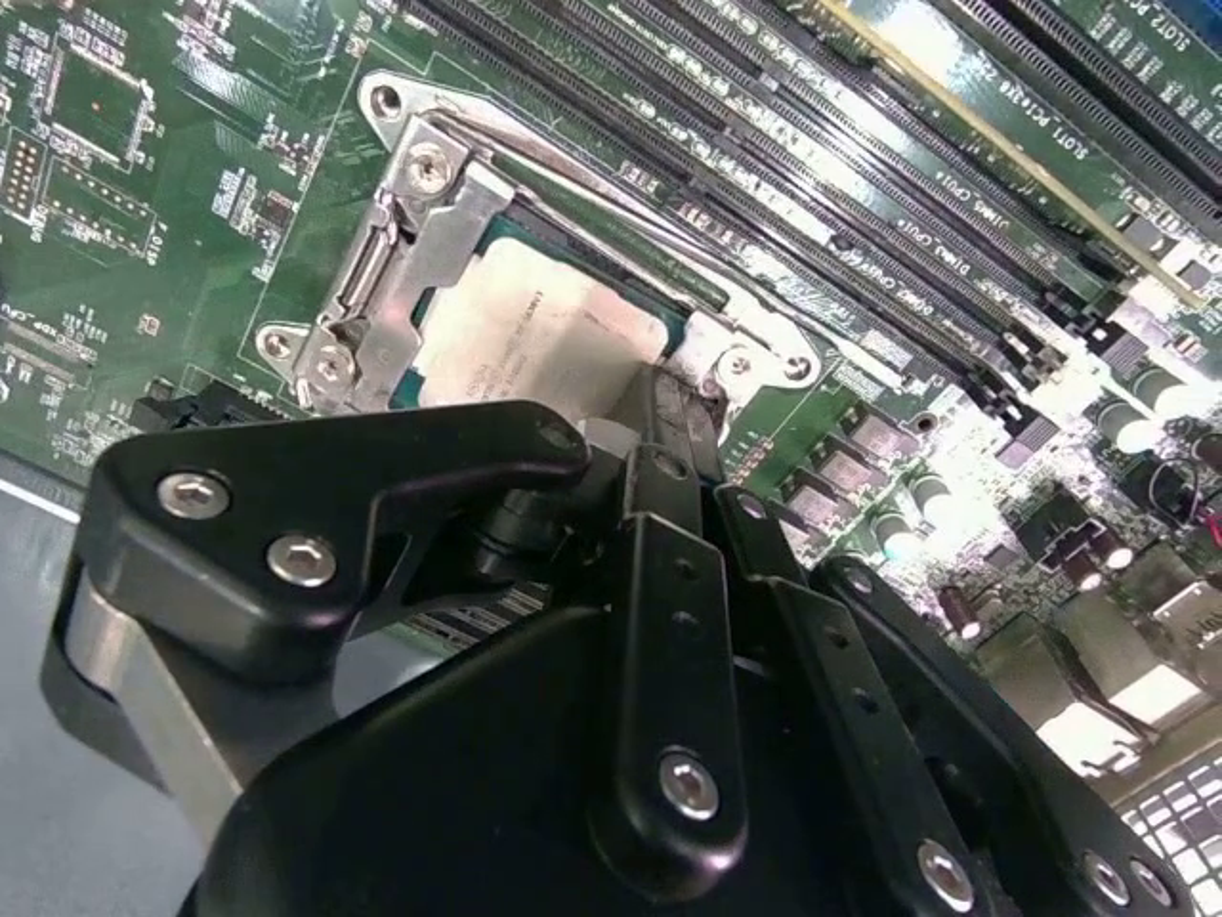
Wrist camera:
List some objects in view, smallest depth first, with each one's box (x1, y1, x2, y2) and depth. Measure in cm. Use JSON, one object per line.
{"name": "metal CPU socket bracket", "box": [256, 71, 821, 416], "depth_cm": 13.7}
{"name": "green motherboard", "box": [0, 0, 1222, 608], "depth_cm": 14.4}
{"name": "cylindrical capacitor", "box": [1134, 367, 1211, 420], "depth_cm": 15.2}
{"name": "cylindrical capacitor", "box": [1098, 401, 1163, 455], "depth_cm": 15.6}
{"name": "cylindrical capacitor", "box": [1191, 432, 1222, 474], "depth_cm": 16.4}
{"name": "cylindrical capacitor", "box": [911, 474, 959, 527], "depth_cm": 16.7}
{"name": "cylindrical capacitor", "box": [1090, 527, 1134, 571], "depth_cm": 16.8}
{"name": "cylindrical capacitor", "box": [1062, 550, 1104, 592], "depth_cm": 17.2}
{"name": "cylindrical capacitor", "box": [873, 512, 922, 562], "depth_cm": 17.4}
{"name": "cylindrical capacitor", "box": [938, 585, 981, 640], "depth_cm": 18.6}

